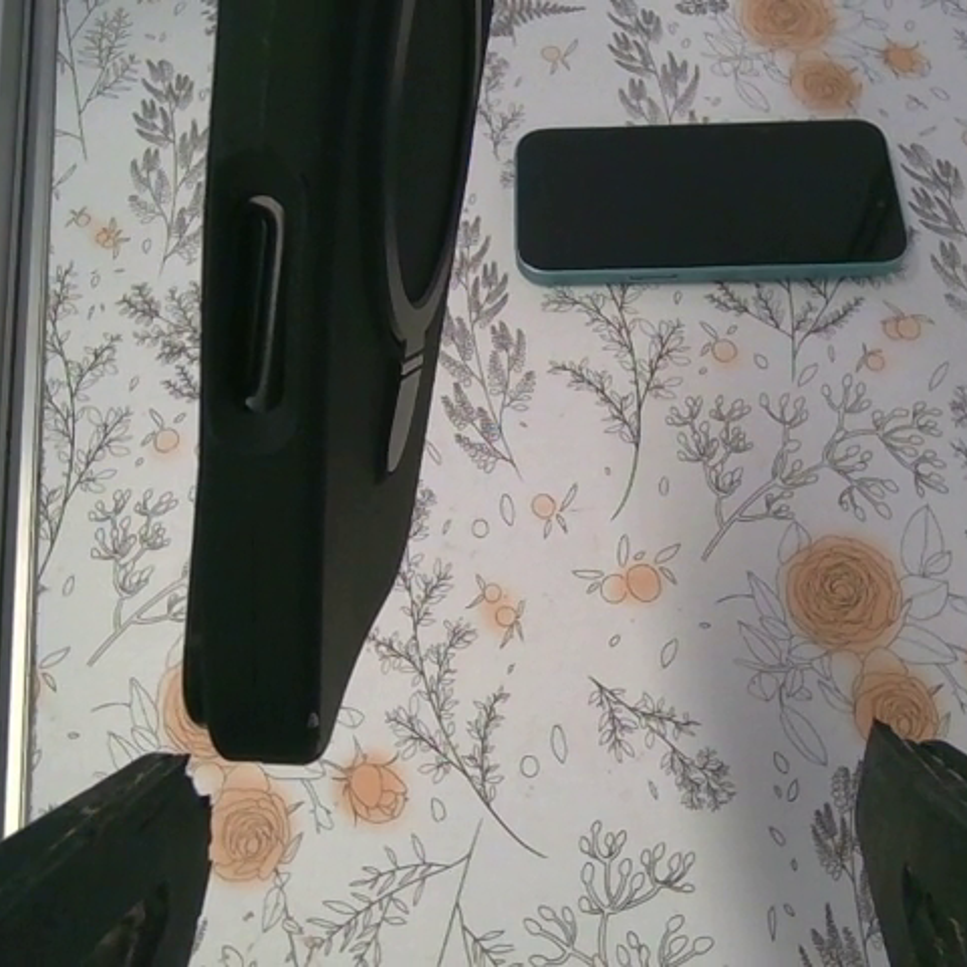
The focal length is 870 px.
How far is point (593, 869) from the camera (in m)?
0.26
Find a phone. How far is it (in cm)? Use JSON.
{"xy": [692, 202], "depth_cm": 33.2}
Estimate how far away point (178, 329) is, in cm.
32.3
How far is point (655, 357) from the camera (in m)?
0.32
